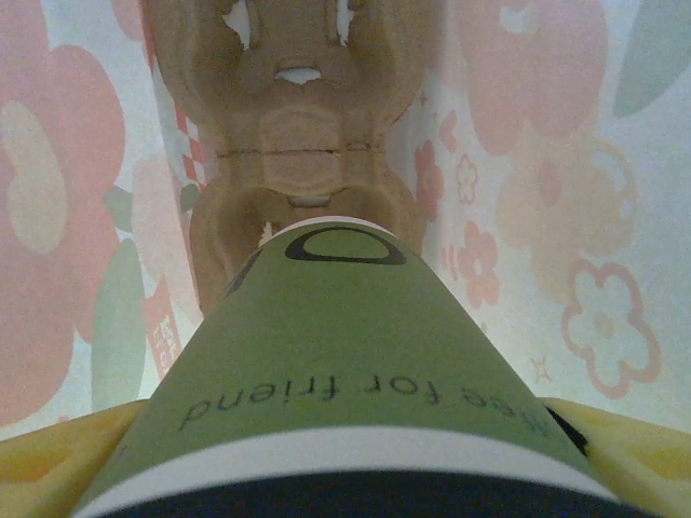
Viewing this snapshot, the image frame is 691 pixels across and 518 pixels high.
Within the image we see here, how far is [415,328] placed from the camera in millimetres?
74

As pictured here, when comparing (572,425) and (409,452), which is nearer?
(409,452)

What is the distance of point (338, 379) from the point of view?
2.37 inches

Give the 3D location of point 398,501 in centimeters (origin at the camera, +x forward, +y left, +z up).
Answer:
(4.4, -0.6, -2.5)

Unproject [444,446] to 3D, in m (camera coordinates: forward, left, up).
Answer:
(0.050, -0.012, -0.022)

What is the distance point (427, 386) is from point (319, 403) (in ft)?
0.051

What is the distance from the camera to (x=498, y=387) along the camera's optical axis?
6.3 centimetres

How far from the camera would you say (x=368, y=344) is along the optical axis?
68 mm

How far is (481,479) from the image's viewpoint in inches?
1.85

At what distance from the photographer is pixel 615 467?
0.210 ft

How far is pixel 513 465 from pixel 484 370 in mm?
19

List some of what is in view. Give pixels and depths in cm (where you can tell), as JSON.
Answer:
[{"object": "brown cardboard cup carrier", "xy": [292, 140]}, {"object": "takeout coffee", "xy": [335, 357], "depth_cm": 6.5}]

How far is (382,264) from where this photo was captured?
0.324 ft

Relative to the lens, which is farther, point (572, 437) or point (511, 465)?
point (572, 437)

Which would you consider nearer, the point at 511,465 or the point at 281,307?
the point at 511,465

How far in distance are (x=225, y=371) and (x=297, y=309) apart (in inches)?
0.74

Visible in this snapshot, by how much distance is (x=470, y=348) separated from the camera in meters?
0.073
